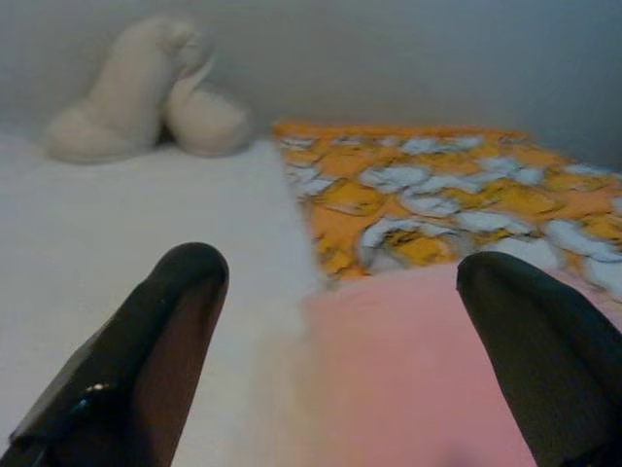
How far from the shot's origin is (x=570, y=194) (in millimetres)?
786

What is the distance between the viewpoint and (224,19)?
2.997 feet

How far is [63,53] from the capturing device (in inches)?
36.09

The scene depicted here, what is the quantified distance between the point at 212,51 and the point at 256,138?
0.733 ft

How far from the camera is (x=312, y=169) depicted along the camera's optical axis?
84.2 cm

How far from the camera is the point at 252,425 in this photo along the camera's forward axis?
342 millimetres

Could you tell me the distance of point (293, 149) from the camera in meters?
0.935

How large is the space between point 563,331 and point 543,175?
3.053 ft

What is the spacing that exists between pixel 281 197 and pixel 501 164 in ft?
1.723

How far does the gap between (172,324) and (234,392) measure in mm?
330

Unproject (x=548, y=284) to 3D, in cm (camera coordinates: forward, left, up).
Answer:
(8.0, -4.7, -1.0)

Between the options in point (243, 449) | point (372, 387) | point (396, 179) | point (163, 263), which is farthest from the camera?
point (396, 179)

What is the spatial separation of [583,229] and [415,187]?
0.292m

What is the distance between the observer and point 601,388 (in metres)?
0.060

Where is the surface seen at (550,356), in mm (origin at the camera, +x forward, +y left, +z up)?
(71, -42, -22)

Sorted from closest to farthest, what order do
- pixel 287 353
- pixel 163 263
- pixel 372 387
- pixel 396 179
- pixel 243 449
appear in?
pixel 163 263
pixel 372 387
pixel 243 449
pixel 287 353
pixel 396 179

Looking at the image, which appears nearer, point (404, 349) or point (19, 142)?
point (404, 349)

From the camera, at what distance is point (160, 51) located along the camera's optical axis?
84.3cm

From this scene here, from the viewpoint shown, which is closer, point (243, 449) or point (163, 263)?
point (163, 263)

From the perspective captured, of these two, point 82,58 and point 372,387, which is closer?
point 372,387

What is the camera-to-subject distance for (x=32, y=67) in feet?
3.026

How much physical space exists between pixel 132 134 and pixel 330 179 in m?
0.462

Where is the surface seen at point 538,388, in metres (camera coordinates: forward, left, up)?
(0.074, -0.042, -0.029)
